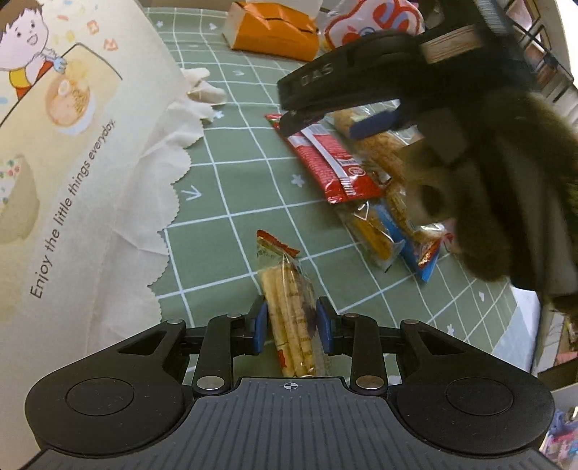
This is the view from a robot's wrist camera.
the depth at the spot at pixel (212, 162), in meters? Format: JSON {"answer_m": 0.221}
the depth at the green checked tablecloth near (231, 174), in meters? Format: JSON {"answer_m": 0.223}
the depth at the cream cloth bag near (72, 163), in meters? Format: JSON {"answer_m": 0.109}
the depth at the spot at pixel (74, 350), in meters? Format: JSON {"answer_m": 0.100}
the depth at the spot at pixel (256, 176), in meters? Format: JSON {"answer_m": 0.232}
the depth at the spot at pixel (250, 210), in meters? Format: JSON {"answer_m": 0.214}
